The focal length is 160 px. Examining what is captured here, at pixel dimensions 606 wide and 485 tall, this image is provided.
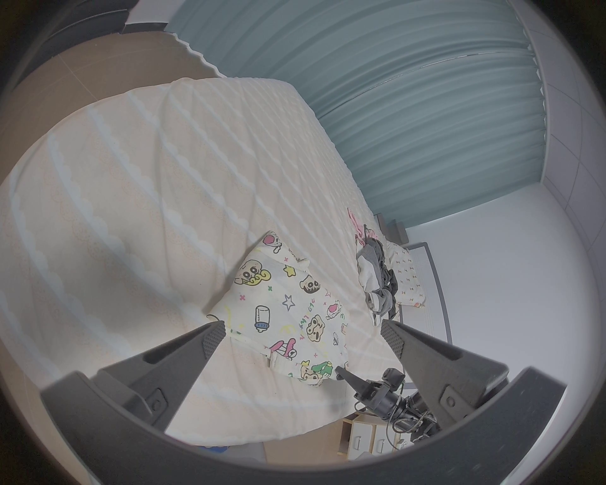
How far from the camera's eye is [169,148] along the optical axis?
0.184 meters

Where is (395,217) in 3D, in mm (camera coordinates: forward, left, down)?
(1925, -1201, -323)

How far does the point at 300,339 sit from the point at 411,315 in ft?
5.214

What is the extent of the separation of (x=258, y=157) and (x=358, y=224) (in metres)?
0.670

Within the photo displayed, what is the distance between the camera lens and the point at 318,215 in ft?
1.691

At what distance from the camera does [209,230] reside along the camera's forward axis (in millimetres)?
215

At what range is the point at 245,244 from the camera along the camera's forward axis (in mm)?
260

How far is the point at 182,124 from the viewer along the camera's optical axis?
0.674ft

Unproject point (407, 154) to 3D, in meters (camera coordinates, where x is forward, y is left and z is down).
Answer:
(1.245, -0.981, -0.818)

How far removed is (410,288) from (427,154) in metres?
1.268

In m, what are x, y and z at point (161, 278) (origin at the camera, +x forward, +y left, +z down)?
(0.144, 0.156, 0.040)

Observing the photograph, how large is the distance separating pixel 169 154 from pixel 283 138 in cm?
38.9

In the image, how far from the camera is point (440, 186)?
1.393 m

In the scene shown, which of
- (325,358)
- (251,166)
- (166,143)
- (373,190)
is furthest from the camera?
(373,190)

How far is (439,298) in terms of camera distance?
122.8 centimetres

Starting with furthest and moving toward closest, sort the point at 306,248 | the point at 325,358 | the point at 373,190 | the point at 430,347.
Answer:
the point at 373,190, the point at 306,248, the point at 325,358, the point at 430,347

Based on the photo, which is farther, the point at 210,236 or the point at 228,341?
the point at 210,236

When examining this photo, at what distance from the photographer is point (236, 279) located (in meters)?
0.199

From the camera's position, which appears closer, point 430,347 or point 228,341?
point 430,347

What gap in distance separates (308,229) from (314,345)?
0.282m

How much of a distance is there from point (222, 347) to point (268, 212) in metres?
0.249

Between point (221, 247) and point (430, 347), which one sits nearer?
point (430, 347)

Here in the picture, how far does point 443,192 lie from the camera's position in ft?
4.720
